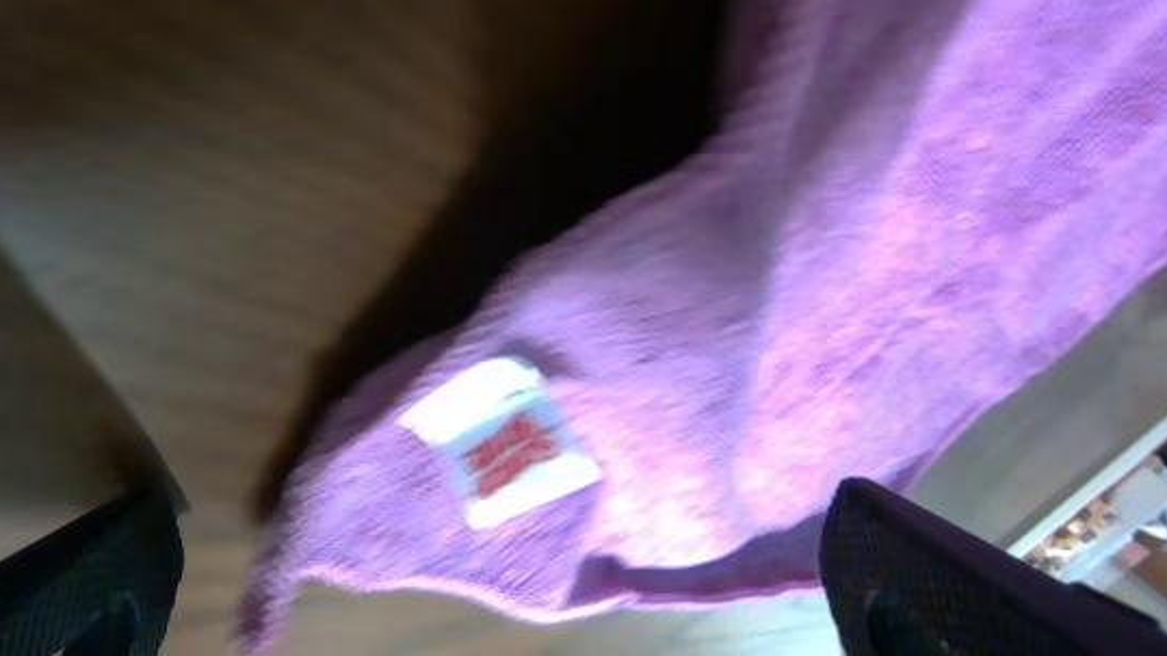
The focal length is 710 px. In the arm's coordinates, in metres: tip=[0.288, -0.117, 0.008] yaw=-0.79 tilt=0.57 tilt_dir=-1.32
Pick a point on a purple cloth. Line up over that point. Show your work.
Purple cloth: at (791, 312)
Going straight down, the gripper lands at: (439, 449)
Offset right in the image: about 0.083 m
Offset up in the image: about -0.014 m, after correcting for the viewing angle (in raw pixels, the point is above the landing spot)
Image right, in the arm's axes = (cos(yaw), sin(yaw)) = (cos(-0.79), sin(-0.79)) = (0.704, -0.710)
Image up, in the arm's axes = (-sin(yaw), cos(yaw)) = (0.710, 0.704)
Move = offset right * image right + offset up * image up = 0.083 * (0.704, -0.710) + (-0.014) * (0.710, 0.704) = (0.048, -0.069) m
Target = tip + move = (0.288, -0.117) + (0.048, -0.069) = (0.336, -0.186) m
Distance to move = sqrt(0.048^2 + (-0.069)^2) = 0.084 m
Lined up before moving (within 0.02 m)? 0.084 >= 0.02, so no
